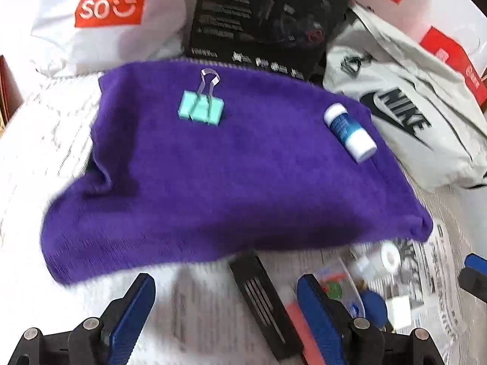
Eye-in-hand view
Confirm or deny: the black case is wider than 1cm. Yes
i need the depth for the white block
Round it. About 15cm
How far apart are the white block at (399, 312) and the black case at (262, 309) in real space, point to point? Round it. About 13cm
